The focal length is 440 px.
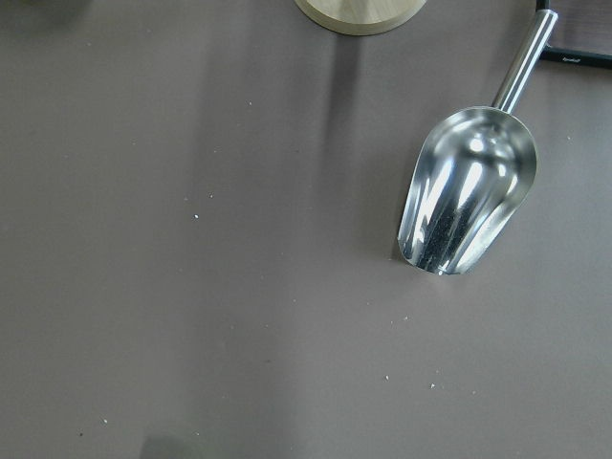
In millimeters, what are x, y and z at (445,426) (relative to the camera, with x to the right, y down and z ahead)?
(122, 176, 390)

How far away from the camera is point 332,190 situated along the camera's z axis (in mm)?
411

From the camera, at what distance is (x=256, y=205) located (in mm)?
411

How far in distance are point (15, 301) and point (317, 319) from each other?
0.28 m

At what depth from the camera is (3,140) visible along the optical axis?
0.42 m

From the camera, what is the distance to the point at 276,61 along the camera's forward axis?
16.69 inches

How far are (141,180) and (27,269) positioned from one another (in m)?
0.13

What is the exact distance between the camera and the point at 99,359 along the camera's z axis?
39.9cm

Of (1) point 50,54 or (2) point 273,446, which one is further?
(1) point 50,54

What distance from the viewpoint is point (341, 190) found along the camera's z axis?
1.349 ft

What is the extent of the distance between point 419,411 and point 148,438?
0.24 m

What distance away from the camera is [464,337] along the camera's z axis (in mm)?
398

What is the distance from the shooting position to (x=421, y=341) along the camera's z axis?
0.40 m

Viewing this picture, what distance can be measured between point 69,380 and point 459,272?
0.36 meters

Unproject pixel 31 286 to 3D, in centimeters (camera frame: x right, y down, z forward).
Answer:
(-25.4, 5.4, 40.6)

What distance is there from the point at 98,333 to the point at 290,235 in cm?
19.5

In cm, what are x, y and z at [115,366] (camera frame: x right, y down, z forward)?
(-17.3, 12.5, 39.8)

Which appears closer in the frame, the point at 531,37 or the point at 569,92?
the point at 531,37

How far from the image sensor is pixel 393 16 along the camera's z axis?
1.365 feet

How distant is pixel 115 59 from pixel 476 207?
36.4cm

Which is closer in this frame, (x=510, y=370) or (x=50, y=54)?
(x=510, y=370)
